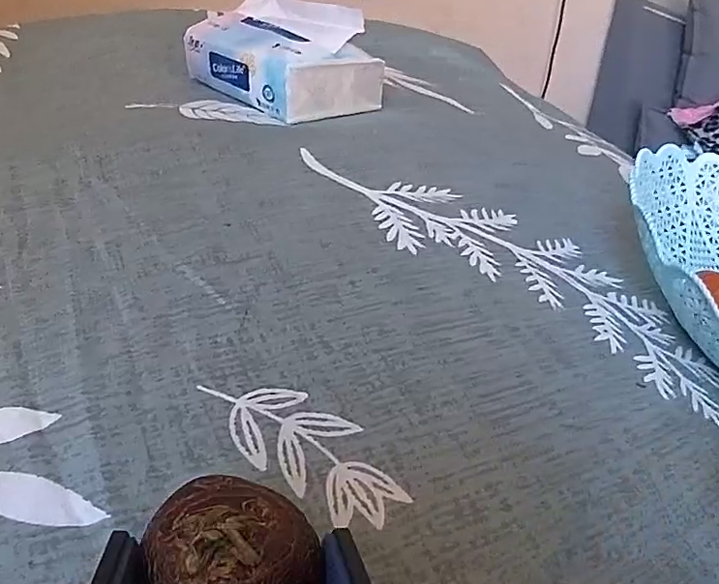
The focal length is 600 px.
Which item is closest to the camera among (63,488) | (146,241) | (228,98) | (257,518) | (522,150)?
(257,518)

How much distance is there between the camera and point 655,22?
1.392 m

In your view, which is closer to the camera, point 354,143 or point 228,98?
point 354,143

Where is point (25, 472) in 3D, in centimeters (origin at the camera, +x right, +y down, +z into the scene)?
(-9.8, 5.2, 15.0)

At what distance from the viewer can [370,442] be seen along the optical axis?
0.624 feet

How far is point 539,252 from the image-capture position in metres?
0.319

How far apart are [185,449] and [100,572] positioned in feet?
0.275

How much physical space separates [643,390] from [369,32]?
1.558ft

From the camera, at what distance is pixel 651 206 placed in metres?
0.335

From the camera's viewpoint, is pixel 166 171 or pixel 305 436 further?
pixel 166 171

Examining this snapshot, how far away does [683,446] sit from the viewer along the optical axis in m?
0.221

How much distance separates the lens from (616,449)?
0.694ft

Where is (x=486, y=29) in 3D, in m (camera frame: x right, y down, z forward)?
(0.332, -0.642, 1.343)

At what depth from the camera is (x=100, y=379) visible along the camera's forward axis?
18.6cm

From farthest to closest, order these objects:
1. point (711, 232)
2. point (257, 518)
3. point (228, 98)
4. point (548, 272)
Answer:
point (228, 98) → point (711, 232) → point (548, 272) → point (257, 518)

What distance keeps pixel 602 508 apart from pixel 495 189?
0.229 m

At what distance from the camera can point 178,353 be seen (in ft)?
0.668

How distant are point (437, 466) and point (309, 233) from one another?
136 millimetres

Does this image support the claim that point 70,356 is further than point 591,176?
No

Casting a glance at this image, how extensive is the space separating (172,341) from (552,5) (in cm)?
150.8

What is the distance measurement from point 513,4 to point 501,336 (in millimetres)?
1349

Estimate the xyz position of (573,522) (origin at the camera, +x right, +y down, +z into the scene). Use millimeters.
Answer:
(74, 72, 179)

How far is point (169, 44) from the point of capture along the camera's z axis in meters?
0.470
